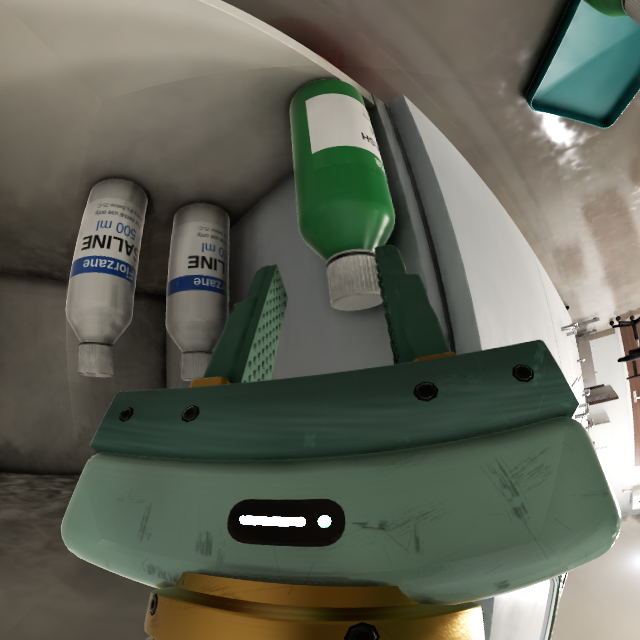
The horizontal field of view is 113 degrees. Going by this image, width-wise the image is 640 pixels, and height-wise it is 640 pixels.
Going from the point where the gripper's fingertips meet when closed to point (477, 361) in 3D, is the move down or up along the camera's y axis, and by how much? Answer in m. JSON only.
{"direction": "down", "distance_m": 0.030}

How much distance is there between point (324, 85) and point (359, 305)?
0.532 ft

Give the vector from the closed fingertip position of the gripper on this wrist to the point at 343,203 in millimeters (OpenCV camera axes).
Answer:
(8, -40, 13)

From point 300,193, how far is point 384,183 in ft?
0.166

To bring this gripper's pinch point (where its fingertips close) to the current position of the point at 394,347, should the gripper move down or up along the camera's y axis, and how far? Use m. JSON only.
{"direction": "down", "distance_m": 0.030}

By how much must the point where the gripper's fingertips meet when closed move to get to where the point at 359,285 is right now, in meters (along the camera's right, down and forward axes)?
(0.016, 0.004, 0.014)

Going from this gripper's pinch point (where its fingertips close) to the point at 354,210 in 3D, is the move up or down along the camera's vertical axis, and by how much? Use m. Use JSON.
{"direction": "up", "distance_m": 0.036}

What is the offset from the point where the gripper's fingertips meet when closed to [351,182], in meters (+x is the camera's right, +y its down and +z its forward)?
(0.013, -0.053, 0.015)

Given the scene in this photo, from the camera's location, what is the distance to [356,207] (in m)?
0.164

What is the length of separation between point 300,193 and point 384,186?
1.97 inches

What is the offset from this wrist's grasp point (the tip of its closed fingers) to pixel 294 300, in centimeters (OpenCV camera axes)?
(-2.6, 0.6, 12.1)

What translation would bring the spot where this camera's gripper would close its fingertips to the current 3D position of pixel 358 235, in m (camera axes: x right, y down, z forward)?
(0.016, -0.024, 0.019)

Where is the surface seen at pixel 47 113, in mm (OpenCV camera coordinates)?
(-222, -168, 157)

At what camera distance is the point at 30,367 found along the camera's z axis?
0.372 m

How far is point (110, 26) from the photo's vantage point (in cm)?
11.4

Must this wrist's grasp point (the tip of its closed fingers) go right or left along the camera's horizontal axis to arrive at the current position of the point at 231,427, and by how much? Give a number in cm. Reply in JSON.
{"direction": "left", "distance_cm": 2.2}

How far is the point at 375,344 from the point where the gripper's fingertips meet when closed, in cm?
7.2

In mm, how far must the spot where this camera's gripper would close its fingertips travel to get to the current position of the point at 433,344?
77

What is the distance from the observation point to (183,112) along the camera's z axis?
0.206 meters

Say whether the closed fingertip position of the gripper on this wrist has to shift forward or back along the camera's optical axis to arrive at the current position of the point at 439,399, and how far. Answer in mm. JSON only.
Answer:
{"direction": "back", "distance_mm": 95}
